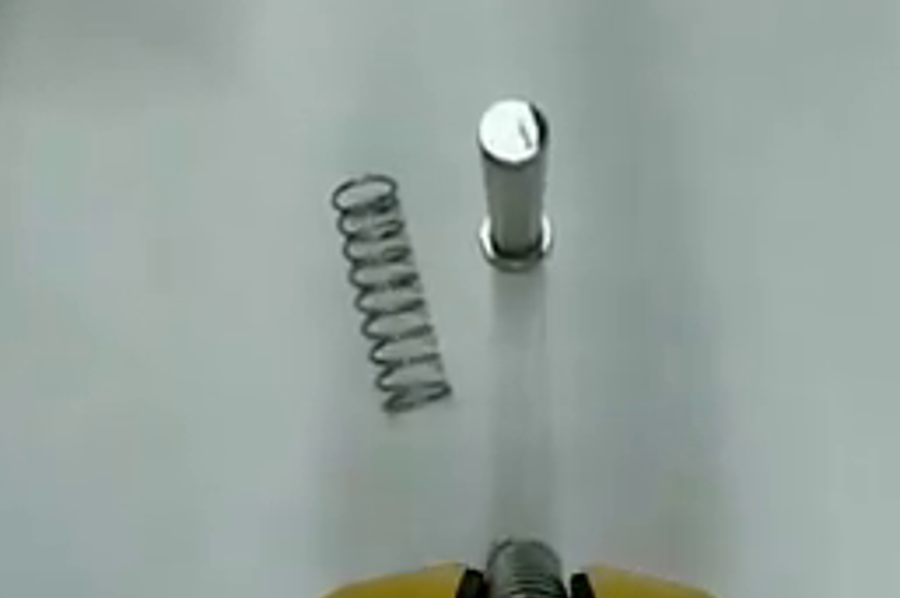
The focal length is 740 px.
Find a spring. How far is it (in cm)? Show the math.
Position in the image: (369, 218)
Edges: (357, 176), (419, 406)
Size in pixels = √((419 - 357)² + (406 - 176)²) = 238 px
Actual size ≈ 5.8 cm
Distance = focal length · actual size / size in pixels = 740 · 5.8 / 238 = 18.0 cm
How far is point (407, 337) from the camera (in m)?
0.17
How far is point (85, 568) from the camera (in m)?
0.15
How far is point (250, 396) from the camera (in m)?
0.17
